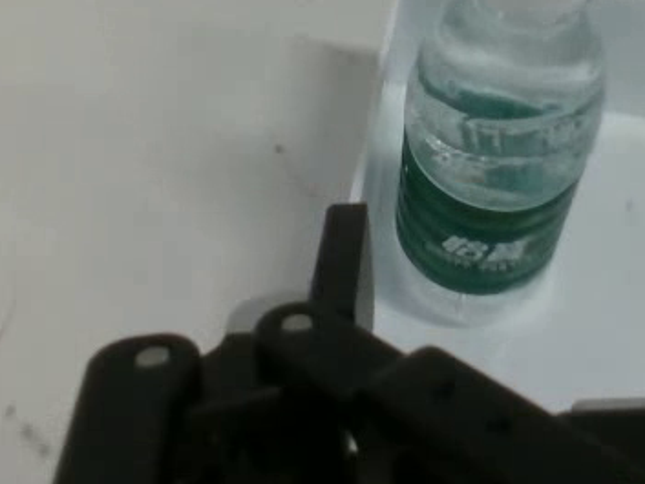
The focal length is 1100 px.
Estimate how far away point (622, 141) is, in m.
0.44
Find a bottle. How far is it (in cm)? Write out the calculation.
Position in the image: (505, 94)
Edge pixels: (411, 74), (593, 139)
Size in pixels = sqrt((593 - 411)^2 + (139 - 74)^2) = 193 px
True size: about 5.5 cm
Distance from the camera = focal length * true size / size in pixels = 1100 * 5.5 / 193 = 31.3 cm
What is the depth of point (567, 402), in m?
0.37
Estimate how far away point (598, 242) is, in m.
0.41
